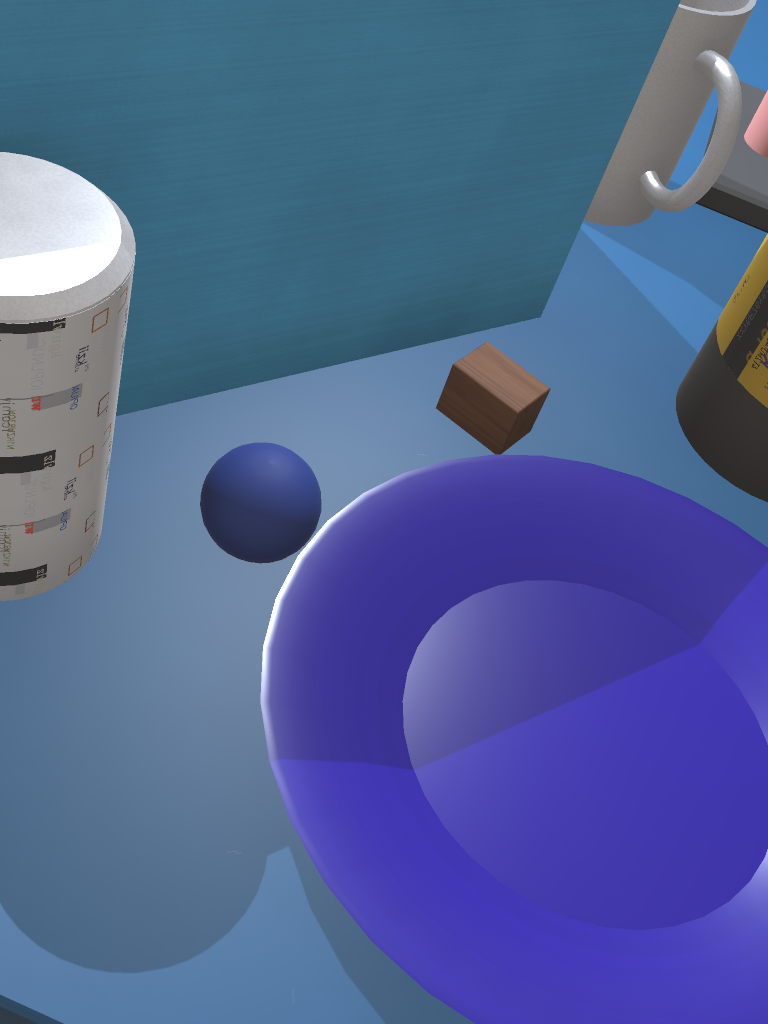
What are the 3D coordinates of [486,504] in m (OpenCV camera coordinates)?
(0.037, -0.003, 0.445)

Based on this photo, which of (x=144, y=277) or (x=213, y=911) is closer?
(x=213, y=911)

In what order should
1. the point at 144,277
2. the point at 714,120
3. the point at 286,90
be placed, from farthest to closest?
the point at 714,120
the point at 144,277
the point at 286,90

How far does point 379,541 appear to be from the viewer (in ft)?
1.38

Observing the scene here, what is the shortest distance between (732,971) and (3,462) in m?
0.25

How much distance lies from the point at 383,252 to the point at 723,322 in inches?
5.62

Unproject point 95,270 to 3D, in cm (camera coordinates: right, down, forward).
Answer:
(-7.2, -6.0, 31.1)

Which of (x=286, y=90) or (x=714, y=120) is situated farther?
(x=714, y=120)

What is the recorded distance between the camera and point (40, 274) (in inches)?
12.00

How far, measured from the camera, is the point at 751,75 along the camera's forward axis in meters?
0.76

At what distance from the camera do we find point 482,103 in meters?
0.43

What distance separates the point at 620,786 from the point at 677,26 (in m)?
0.33

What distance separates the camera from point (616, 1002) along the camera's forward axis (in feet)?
1.10

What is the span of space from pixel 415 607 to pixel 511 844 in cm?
8.5

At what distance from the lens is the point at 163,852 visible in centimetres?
34.6

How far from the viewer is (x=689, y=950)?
1.174 feet

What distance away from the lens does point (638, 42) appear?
0.44m
